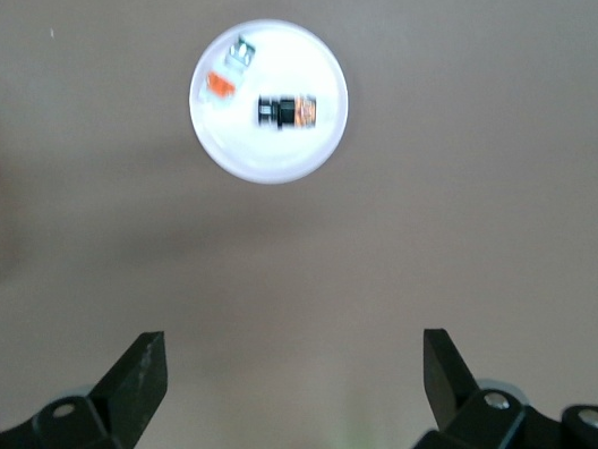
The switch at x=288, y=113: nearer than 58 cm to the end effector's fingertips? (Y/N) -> Y.
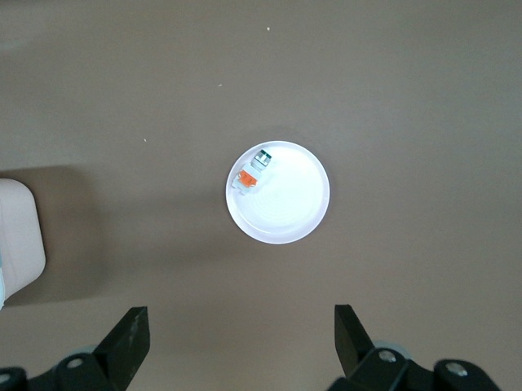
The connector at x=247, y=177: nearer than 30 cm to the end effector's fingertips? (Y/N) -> N.
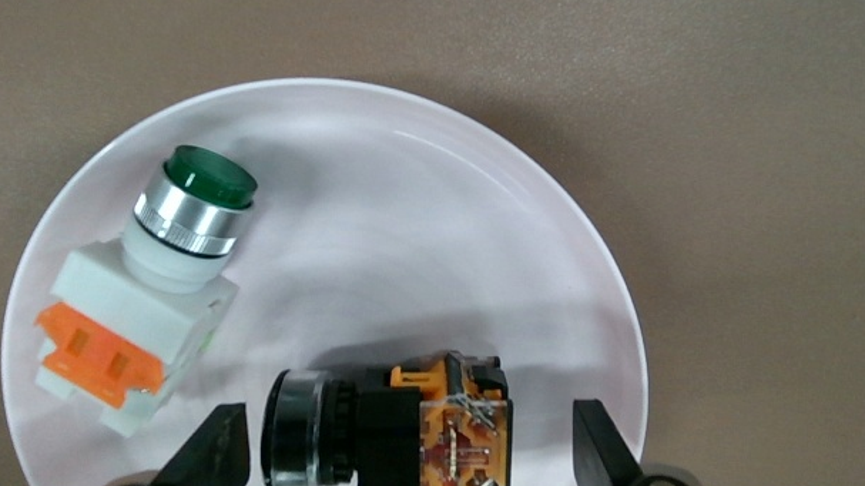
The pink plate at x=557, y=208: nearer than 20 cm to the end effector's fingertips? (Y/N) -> Y.
